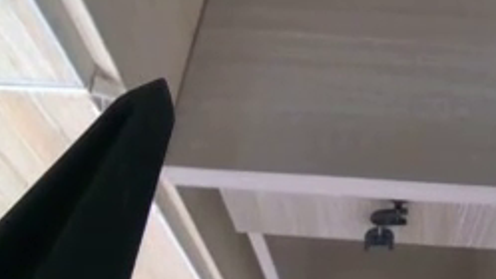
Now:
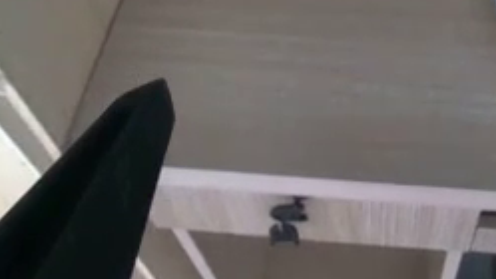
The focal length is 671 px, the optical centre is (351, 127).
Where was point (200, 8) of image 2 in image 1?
[286, 10]
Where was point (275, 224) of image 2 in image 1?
[374, 228]
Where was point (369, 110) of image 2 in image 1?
[470, 113]
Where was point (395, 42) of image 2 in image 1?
[488, 43]
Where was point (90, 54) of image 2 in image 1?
[182, 58]
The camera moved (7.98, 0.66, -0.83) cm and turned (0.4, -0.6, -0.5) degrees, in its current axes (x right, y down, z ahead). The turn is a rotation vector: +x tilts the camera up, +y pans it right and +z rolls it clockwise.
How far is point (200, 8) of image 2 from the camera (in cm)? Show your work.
In image 1: (286, 10)
Lens distortion: small
Without the rotation = (286, 10) rotated by (-0.4, 0.6, 0.5) degrees = (294, 14)
Disparity in x = 294 - 200 = 94 px
Pixels from centre = 294 - 351 = -57 px
Depth = (focal length * move right - pixels from centre * move ahead) / disparity = (671 * 7.98 - (-57) * (-0.83)) / 94 = (5354.58 - 47.31) / 94 = 5307.27 / 94 = 56.5 cm
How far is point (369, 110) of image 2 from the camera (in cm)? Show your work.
In image 1: (470, 113)
Lens distortion: small
Without the rotation = (470, 113) rotated by (-0.4, 0.6, 0.5) degrees = (477, 119)
Disparity in x = 477 - 369 = 108 px
Pixels from centre = 477 - 351 = 126 px
Depth = (focal length * move right - pixels from centre * move ahead) / disparity = (671 * 7.98 - 126 * (-0.83)) / 108 = (5354.58 - (-104.58)) / 108 = 5459.16 / 108 = 50.5 cm
